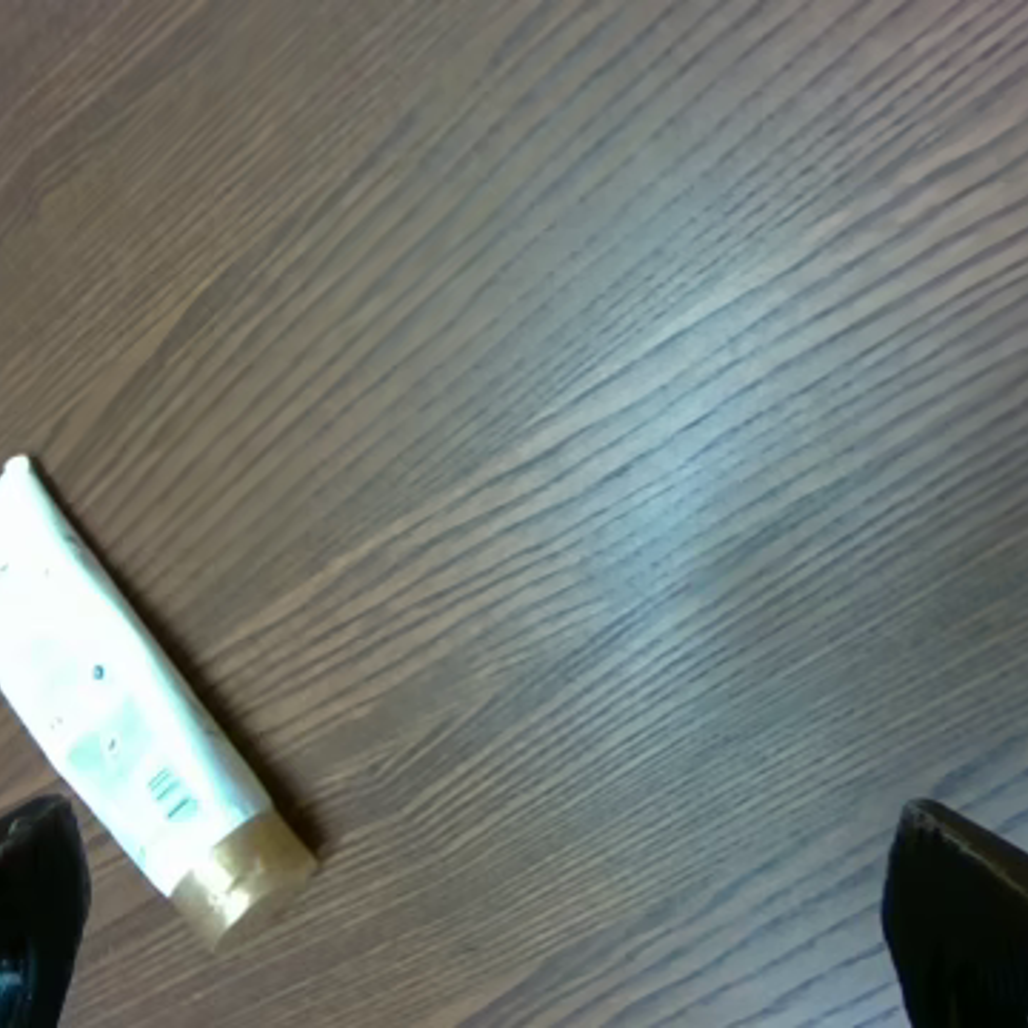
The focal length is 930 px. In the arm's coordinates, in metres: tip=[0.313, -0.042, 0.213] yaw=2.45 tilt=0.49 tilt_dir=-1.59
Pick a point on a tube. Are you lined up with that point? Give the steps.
Tube: pixel (15, 581)
Going straight down, the gripper lands at: (696, 582)
Error right in the picture ≈ -0.270 m
Error up in the picture ≈ -0.009 m
Picture right, in the arm's axes = (cos(yaw), sin(yaw)) = (cos(2.45), sin(2.45)) = (-0.770, 0.638)
Picture up, in the arm's axes = (-sin(yaw), cos(yaw)) = (-0.638, -0.770)
Move = error right × picture right + error up × picture up = -0.270 × (-0.770, 0.638) + (-0.009) × (-0.638, -0.770) = (0.214, -0.165) m
New position = tip + move = (0.313, -0.042) + (0.214, -0.165) = (0.527, -0.207) m
Distance to move = √(0.214² + (-0.165)²) = 0.270 m
Lined up (within 0.02 m)? 0.270 ≥ 0.02, so no
